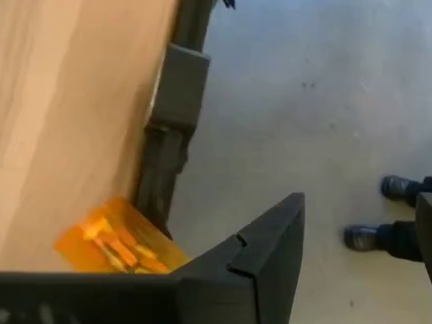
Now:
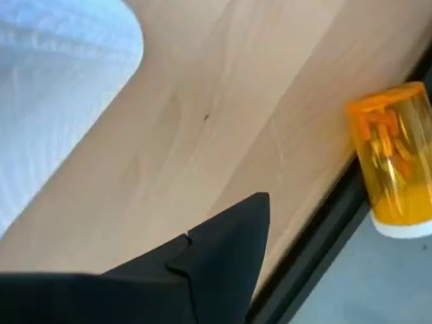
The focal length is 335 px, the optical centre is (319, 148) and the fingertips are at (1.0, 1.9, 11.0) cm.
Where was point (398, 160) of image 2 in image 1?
[148, 261]
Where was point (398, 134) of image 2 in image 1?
[136, 241]
